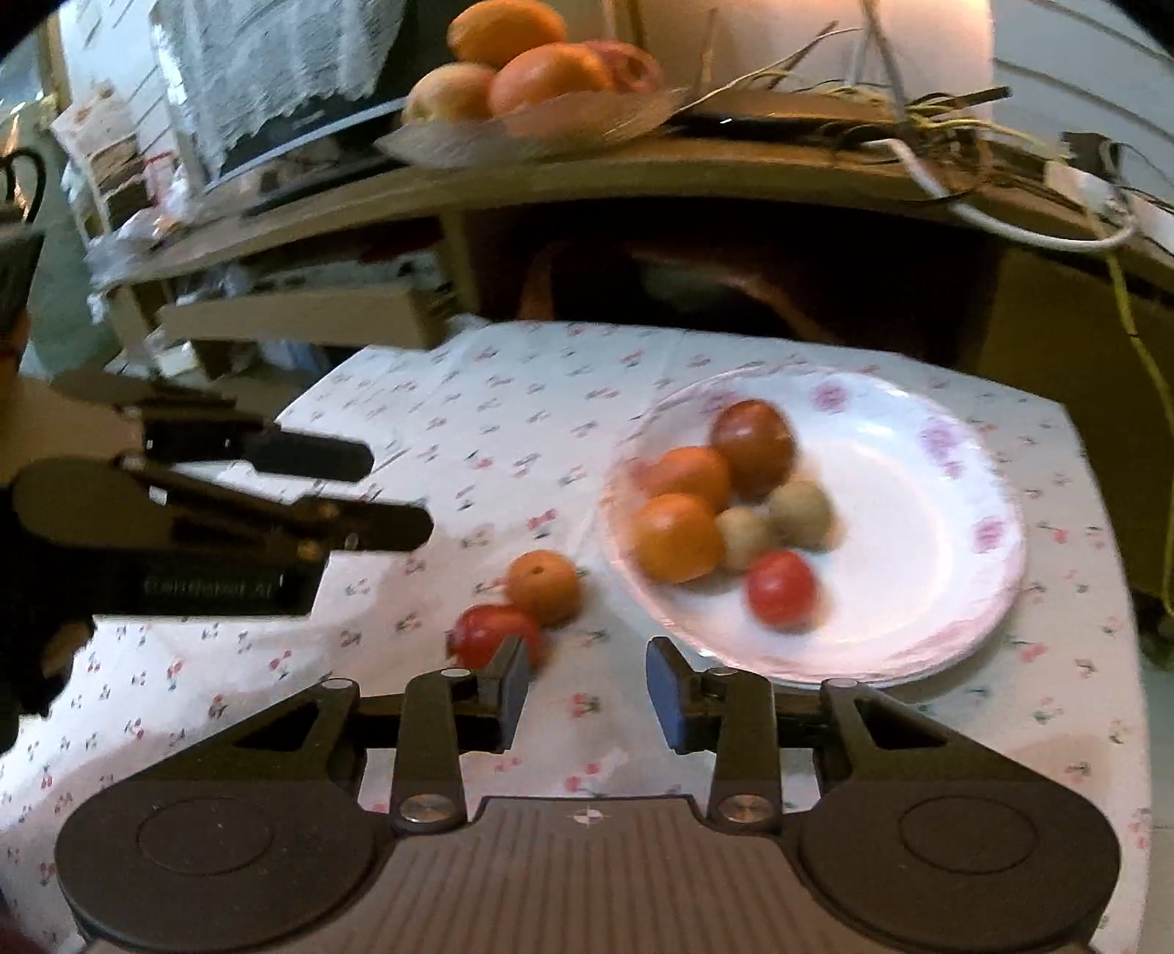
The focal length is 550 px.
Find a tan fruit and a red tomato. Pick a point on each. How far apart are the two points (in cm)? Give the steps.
Tan fruit: at (748, 534), depth ≈ 20.0 cm
Red tomato: at (780, 581), depth ≈ 18.0 cm
Difference in the image plane ≈ 1.7 cm
Depth difference = 20.0 − 18.0 = 2.0 cm
Distance = √(difference in the image plane² + depth difference²) = √(1.7² + 2.0²) = 2.6 cm
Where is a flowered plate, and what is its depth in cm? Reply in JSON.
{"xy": [923, 568], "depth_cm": 19.6}
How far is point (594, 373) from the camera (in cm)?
35.1
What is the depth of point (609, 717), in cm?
19.0
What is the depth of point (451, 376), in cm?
38.0
